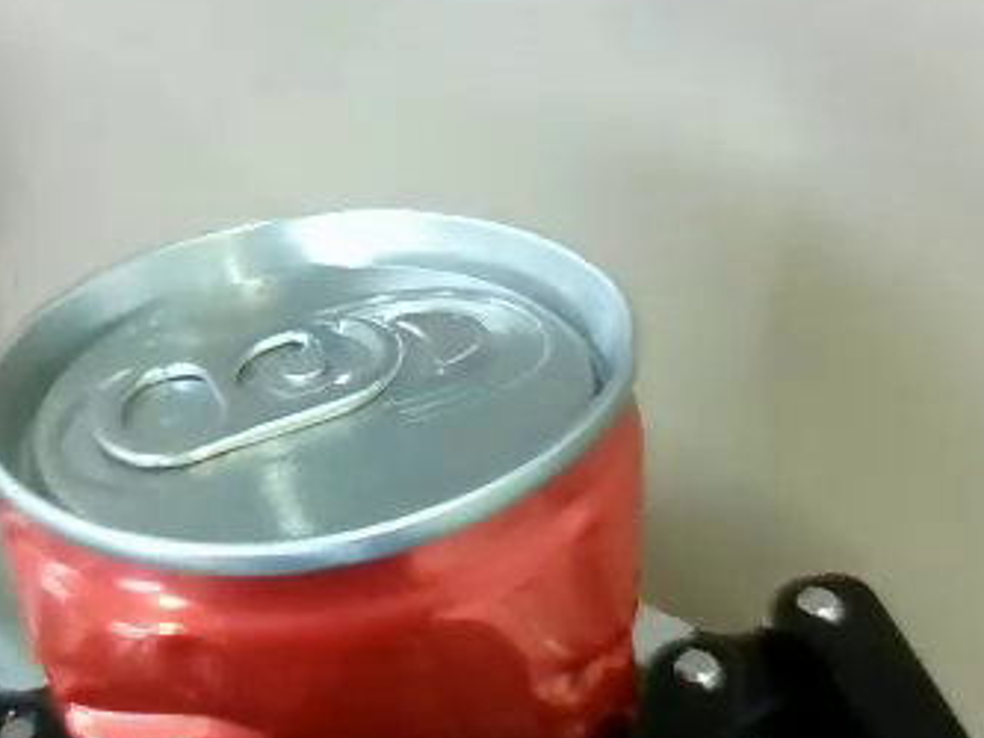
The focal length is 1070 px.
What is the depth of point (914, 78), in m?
0.195
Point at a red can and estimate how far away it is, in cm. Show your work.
Location: (311, 461)
Edges: (15, 581), (637, 542)
Apparent size = sqrt((637 - 15)^2 + (581 - 542)^2) = 623 px
Real size ≈ 6.8 cm
Depth = focal length * real size / apparent size = 1070 * 6.8 / 623 = 11.7 cm
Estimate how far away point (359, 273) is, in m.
0.138
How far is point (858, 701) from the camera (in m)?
0.101
